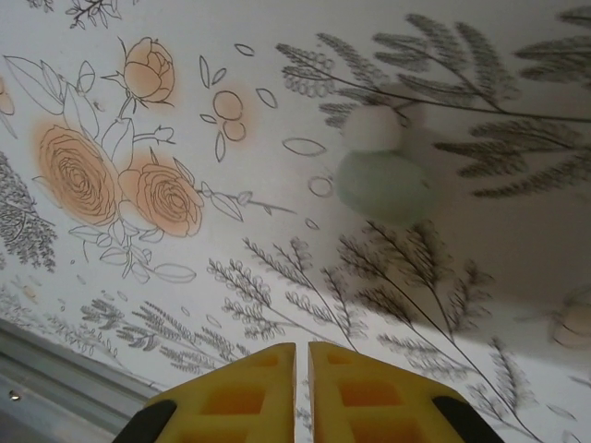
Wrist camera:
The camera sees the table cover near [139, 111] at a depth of 4.2 inches.
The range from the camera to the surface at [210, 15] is 3.4 inches.
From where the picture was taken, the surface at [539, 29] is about 2.5 inches away.
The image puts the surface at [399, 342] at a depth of 4.2 inches.
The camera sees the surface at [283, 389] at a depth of 2.6 inches.
